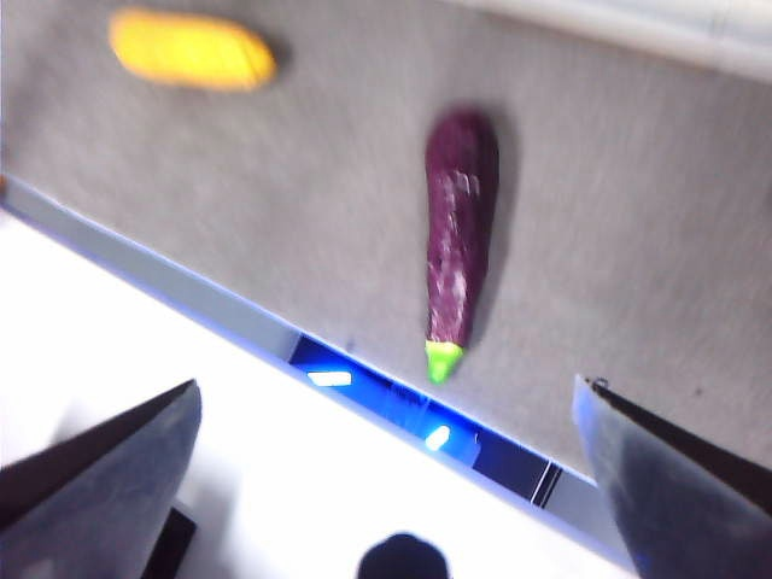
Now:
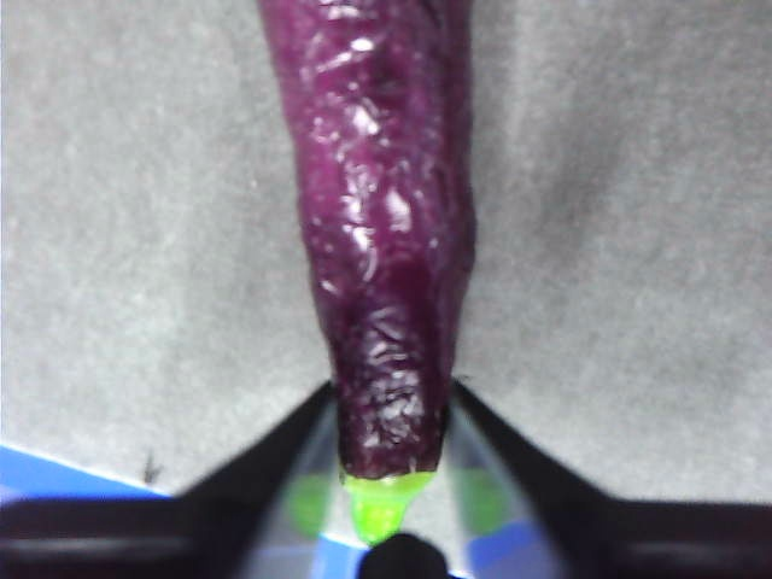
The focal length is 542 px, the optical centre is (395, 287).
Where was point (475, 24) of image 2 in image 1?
[503, 188]
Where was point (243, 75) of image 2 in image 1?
[417, 197]
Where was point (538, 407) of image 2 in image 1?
[510, 340]
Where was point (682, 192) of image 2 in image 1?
[576, 258]
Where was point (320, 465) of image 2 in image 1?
on the gripper
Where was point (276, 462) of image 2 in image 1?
on the gripper
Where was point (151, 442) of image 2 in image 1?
[353, 331]
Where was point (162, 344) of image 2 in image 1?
[366, 292]
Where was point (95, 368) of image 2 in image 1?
[340, 298]
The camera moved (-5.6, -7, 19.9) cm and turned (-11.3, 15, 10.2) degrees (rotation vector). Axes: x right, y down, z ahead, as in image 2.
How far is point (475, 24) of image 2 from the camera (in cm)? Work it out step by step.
In image 1: (503, 188)
Lens distortion: small
Corrected for the turn = (503, 188) rotated by (11.3, -15, -10.2) degrees = (332, 68)
Parallax in x = 332 − 475 = -143 px
Pixels from centre = 332 − 395 = -63 px
Depth = (focal length × move right − pixels from centre × move ahead) / parallax = (542 × (-5.6) − (-63) × 19.9) / (-143) = (-3035.2 − (-1253.7)) / (-143) = -1781.5 / (-143) = 12.5 cm
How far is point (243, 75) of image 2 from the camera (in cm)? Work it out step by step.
In image 1: (417, 197)
Lens distortion: small
Corrected for the turn = (417, 197) rotated by (11.3, -15, -10.2) degrees = (242, 88)
Parallax in y = 88 − 75 = 13 px
Pixels from centre = 88 − 287 = -199 px
Depth = (focal length × move down − pixels from centre × move ahead) / parallax = (542 × (-7) − (-199) × 19.9) / 13 = (-3794 − (-3960.1)) / 13 = 166.1 / 13 = 12.8 cm
